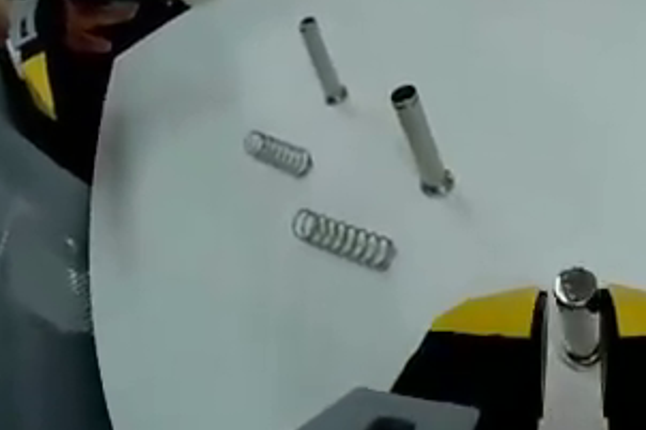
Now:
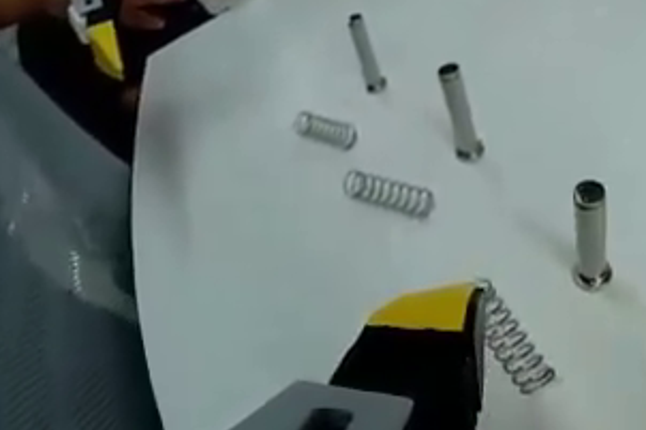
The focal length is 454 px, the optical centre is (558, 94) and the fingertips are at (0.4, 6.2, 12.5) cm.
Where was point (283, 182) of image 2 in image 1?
[232, 214]
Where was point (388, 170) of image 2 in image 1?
[344, 206]
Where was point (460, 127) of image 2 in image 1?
[423, 158]
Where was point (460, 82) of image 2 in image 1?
[419, 108]
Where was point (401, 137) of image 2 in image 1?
[363, 157]
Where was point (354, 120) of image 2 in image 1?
[307, 145]
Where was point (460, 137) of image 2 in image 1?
[425, 170]
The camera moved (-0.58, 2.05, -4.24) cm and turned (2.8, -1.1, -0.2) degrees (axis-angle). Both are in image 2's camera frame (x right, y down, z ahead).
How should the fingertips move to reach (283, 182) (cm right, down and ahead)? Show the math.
Match in image 1: (232, 214)
Lens distortion: too large to triangulate
Depth ≈ 24.2 cm
Right of the camera ≈ -17.1 cm
Down from the camera ≈ 5.5 cm
From the fingertips = (right, down, depth) - fingertips = (-17.1, 5.5, 24.2) - (0.4, 6.2, 12.5) = (-17.5, -0.7, 11.7) cm
Between the fingers? no
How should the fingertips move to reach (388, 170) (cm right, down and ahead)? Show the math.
Match in image 1: (344, 206)
Lens distortion: too large to triangulate
Depth ≈ 24.8 cm
Right of the camera ≈ -9.9 cm
Down from the camera ≈ 4.4 cm
From the fingertips = (right, down, depth) - fingertips = (-9.9, 4.4, 24.8) - (0.4, 6.2, 12.5) = (-10.3, -1.8, 12.3) cm
Between the fingers? no
